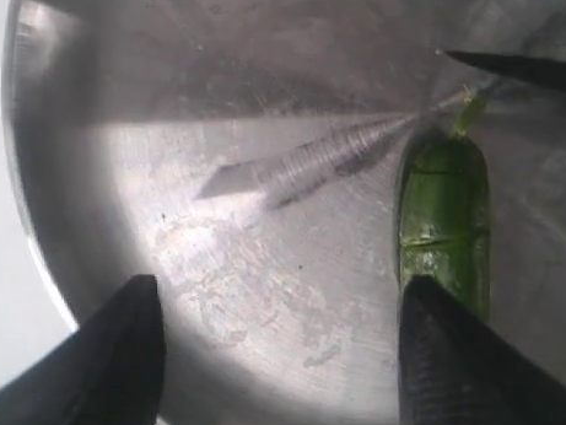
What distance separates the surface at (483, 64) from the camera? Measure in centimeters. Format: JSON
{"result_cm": 19.0}
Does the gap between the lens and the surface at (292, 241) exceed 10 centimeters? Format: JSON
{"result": true}
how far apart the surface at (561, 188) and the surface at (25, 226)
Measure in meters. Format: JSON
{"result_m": 0.176}
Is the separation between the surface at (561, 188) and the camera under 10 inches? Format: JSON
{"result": true}
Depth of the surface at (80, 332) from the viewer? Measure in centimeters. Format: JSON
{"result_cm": 9.5}
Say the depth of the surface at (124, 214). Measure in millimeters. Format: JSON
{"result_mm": 203}
